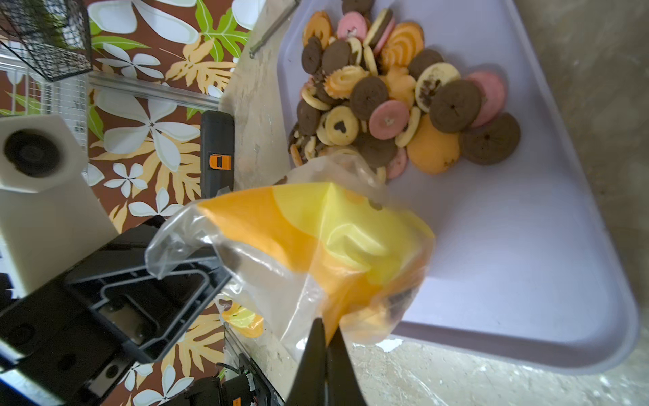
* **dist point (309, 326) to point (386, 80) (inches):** 6.7
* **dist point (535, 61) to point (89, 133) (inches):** 36.8
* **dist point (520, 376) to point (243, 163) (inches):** 22.4
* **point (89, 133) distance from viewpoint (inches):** 25.1
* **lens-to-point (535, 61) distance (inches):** 4.6
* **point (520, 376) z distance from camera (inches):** 5.5
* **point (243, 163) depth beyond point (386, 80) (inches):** 15.4
